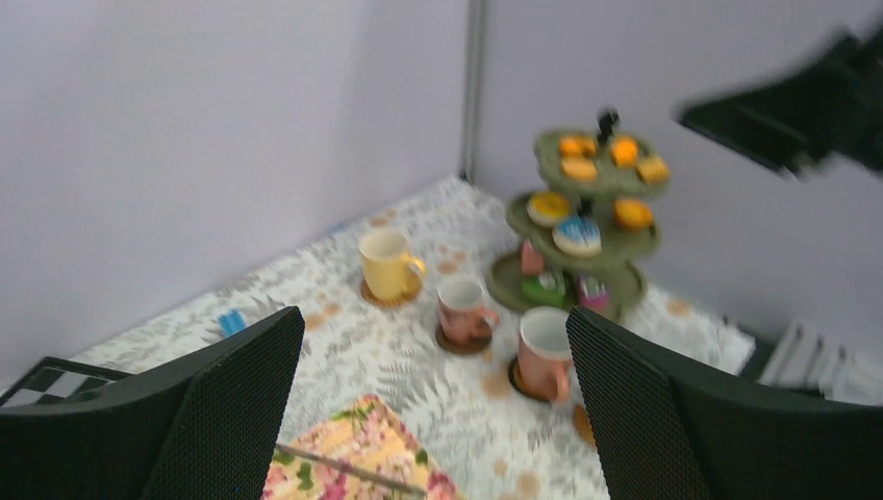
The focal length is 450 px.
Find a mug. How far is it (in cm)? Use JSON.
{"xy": [384, 247], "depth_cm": 77.3}
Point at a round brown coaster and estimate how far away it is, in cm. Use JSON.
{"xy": [476, 344], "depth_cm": 69.8}
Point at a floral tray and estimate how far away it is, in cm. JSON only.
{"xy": [362, 438], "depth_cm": 57.9}
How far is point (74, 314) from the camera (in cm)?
64.5
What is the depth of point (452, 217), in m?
0.968
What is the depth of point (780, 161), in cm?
28.8
